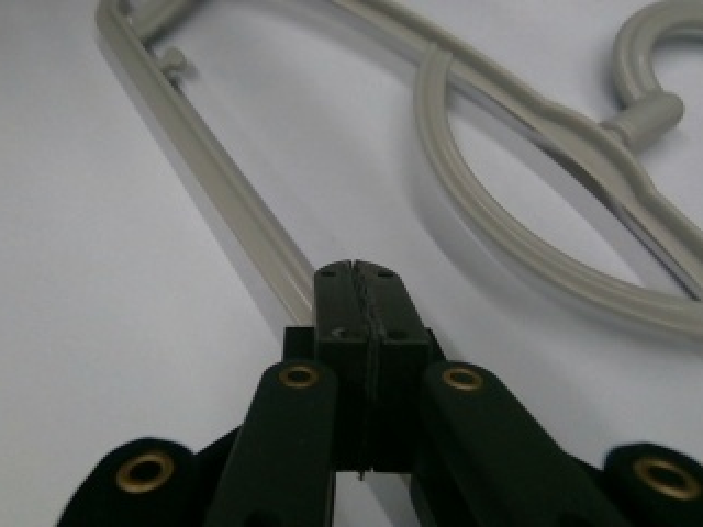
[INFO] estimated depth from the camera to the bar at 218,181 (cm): 15
